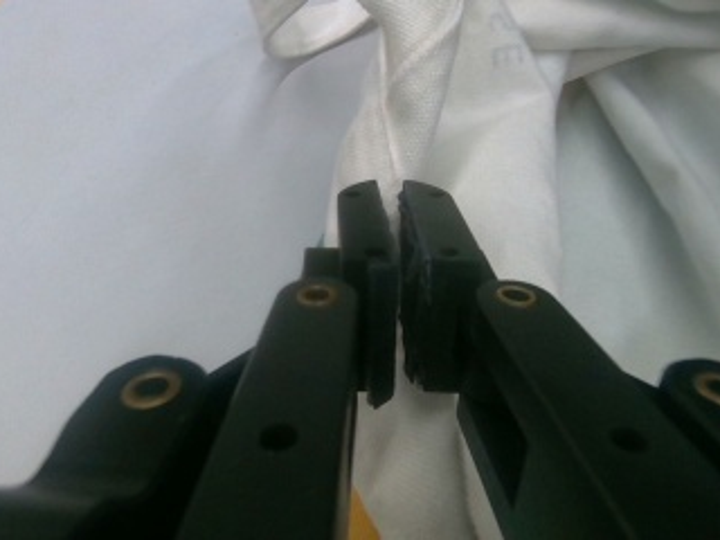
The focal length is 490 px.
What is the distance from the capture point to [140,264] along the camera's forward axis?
19.0 centimetres

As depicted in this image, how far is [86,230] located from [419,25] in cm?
15.2

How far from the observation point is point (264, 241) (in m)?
0.193

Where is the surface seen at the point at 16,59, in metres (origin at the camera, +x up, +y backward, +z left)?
(0.102, -0.233, 0.166)

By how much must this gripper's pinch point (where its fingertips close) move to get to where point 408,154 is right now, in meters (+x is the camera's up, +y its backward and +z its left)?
(0.026, -0.020, -0.009)

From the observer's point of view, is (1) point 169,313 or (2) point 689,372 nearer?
(2) point 689,372

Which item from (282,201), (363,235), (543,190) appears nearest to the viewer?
(363,235)

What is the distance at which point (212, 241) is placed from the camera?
193mm

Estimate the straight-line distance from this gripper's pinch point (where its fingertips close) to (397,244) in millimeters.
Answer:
10

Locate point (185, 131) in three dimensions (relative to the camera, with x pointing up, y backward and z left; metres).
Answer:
(0.061, -0.214, 0.077)

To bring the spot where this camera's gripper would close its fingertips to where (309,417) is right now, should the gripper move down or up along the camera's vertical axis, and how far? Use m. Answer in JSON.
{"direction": "down", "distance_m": 0.022}

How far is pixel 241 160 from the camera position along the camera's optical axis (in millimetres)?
208

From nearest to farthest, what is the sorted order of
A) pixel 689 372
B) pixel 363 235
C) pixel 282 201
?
pixel 689 372, pixel 363 235, pixel 282 201

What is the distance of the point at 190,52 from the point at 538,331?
22.3cm

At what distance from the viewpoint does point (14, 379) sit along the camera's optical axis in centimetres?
17.3

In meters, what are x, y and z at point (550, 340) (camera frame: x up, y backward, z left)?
(-0.010, -0.070, -0.027)

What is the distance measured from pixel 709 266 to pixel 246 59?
0.209 metres

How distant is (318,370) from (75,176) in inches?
7.54

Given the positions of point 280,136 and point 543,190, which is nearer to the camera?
point 543,190

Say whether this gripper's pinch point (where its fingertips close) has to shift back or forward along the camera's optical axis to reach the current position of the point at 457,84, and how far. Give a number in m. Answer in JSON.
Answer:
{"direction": "forward", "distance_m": 0.043}

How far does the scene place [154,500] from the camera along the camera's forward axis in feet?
0.165

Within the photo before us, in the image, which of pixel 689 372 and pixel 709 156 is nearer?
pixel 689 372

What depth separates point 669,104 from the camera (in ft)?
0.606

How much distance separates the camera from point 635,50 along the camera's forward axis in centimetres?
17.8

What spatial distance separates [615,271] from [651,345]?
0.094 feet

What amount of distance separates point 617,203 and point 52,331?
220mm

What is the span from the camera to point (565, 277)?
0.179 metres
